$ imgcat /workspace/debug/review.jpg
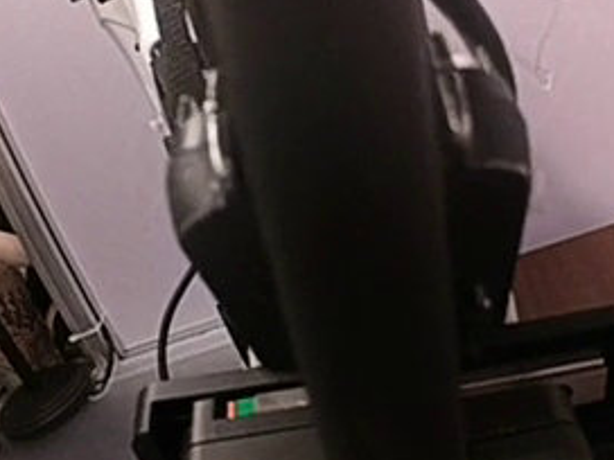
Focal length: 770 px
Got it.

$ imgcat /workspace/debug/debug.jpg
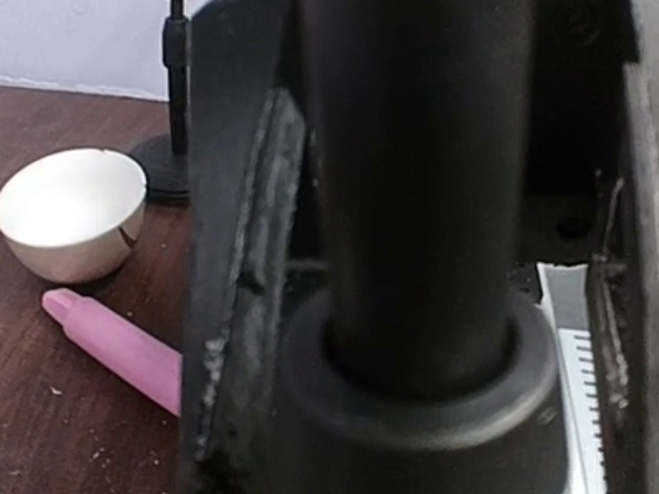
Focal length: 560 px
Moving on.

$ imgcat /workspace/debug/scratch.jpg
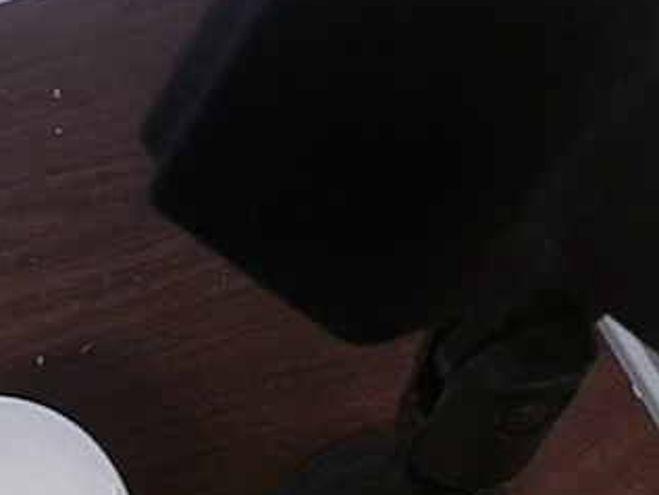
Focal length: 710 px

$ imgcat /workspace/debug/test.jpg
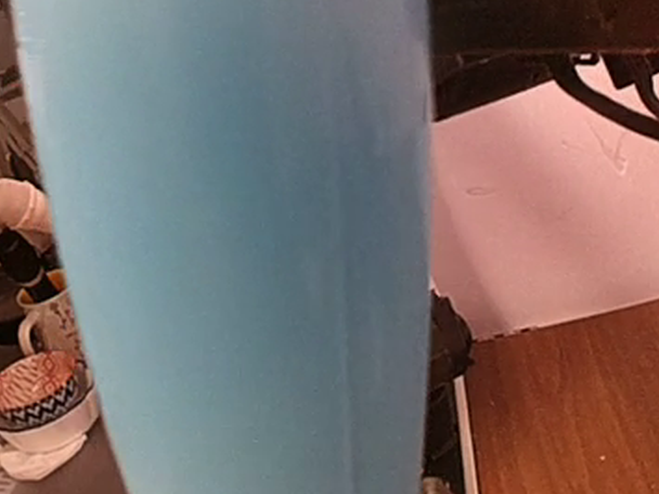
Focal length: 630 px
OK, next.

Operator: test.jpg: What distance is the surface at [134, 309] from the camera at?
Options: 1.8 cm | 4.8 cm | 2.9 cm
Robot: 4.8 cm
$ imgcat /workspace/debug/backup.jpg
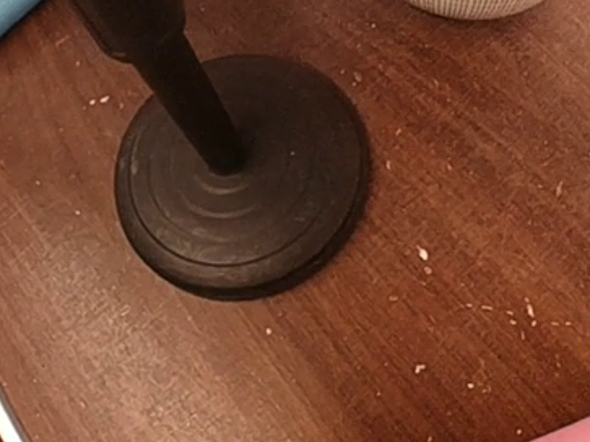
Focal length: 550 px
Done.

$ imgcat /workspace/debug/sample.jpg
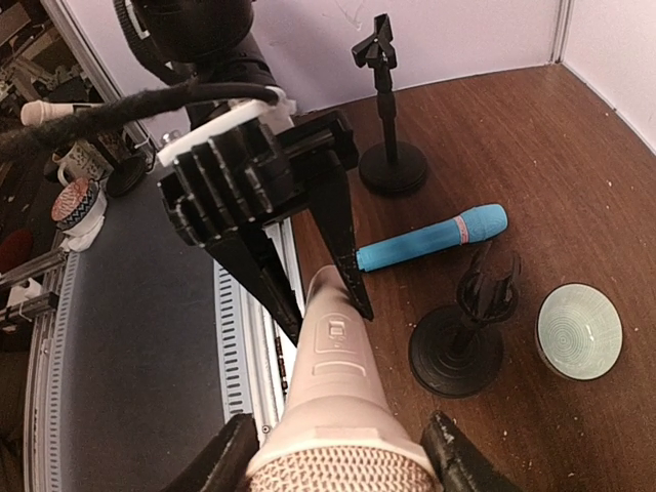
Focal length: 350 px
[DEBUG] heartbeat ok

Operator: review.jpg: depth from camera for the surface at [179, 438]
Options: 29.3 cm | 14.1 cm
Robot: 14.1 cm
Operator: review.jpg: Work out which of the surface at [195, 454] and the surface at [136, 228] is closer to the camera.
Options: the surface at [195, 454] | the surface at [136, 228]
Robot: the surface at [195, 454]
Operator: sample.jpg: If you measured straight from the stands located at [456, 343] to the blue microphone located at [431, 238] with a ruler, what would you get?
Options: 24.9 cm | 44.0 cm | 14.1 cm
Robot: 14.1 cm
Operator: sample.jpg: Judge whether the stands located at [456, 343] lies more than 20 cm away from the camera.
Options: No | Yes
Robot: Yes
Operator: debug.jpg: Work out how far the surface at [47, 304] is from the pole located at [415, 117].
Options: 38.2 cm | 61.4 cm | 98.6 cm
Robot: 38.2 cm
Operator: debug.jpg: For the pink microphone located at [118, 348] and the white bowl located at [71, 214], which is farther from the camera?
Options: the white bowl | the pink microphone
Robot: the white bowl
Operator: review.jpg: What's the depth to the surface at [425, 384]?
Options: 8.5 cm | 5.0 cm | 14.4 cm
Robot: 5.0 cm
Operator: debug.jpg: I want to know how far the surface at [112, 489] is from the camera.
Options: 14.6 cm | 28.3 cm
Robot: 28.3 cm
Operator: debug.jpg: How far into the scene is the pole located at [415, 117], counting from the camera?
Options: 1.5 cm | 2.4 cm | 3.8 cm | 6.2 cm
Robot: 3.8 cm
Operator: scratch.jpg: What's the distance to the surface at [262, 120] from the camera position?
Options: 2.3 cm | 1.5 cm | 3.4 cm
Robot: 3.4 cm
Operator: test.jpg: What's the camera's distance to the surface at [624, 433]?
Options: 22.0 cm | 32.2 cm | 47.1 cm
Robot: 47.1 cm
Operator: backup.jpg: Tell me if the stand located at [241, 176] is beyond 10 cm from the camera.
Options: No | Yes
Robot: Yes
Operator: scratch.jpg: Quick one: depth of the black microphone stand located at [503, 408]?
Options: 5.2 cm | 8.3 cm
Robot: 8.3 cm
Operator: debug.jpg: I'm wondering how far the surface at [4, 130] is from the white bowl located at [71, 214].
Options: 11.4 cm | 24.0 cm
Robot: 24.0 cm
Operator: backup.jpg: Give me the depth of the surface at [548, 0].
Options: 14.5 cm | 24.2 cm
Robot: 24.2 cm
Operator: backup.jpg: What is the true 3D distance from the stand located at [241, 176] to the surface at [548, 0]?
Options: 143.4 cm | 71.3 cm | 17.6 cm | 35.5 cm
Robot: 17.6 cm
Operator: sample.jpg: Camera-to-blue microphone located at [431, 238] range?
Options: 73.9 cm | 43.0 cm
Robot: 43.0 cm
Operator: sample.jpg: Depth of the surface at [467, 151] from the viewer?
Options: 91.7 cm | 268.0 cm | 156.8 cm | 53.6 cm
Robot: 53.6 cm
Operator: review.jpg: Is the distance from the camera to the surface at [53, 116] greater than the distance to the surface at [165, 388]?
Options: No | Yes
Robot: Yes
